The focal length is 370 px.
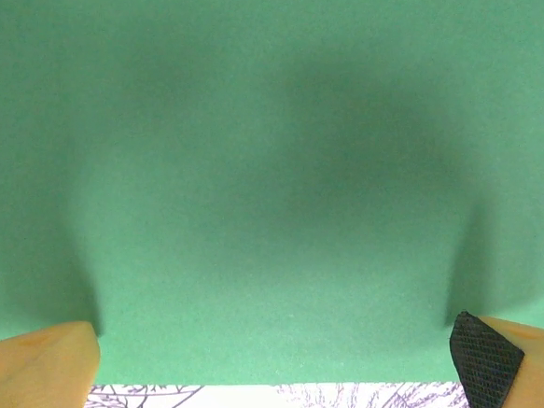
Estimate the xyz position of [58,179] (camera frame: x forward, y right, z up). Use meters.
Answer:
(0.088, -0.052, 0.006)

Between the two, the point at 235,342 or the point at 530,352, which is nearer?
the point at 530,352

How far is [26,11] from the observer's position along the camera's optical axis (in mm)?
79

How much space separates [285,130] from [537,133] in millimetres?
61

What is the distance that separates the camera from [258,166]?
8.8cm

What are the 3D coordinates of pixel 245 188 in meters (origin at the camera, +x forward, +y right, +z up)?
(0.090, -0.006, 0.004)

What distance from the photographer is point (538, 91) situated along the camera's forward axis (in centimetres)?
8.5

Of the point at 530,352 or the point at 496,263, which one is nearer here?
the point at 530,352

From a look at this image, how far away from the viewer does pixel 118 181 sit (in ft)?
0.291

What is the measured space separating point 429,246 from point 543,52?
0.172ft

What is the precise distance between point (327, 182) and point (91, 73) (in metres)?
0.061

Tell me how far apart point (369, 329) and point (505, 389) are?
33 millimetres

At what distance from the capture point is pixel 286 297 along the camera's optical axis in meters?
0.097

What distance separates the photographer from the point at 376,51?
0.269 ft

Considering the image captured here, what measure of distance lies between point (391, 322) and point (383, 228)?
0.027 meters

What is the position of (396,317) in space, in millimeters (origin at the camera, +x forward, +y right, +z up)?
(99, 34, -31)

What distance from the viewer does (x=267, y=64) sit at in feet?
0.270

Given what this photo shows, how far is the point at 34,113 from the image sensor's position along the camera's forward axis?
0.276 ft

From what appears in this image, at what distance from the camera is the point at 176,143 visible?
0.284 ft

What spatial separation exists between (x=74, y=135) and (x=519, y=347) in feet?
0.352
